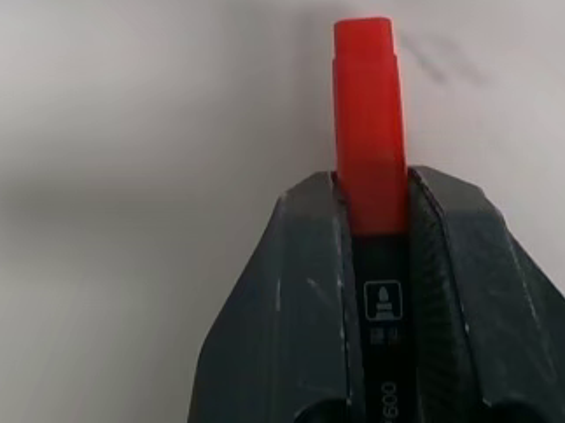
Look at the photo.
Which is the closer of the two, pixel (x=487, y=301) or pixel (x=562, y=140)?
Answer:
pixel (x=487, y=301)
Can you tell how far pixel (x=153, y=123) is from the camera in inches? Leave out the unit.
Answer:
4.3
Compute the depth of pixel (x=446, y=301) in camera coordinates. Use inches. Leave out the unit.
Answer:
2.7
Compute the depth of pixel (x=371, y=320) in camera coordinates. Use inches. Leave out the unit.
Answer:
3.3
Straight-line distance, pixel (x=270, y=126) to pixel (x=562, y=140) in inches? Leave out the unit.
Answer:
1.8
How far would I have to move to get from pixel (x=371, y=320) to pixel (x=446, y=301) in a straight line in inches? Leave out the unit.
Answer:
0.7
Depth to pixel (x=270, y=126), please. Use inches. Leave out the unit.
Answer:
4.2
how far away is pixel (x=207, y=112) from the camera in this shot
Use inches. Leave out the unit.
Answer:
4.3
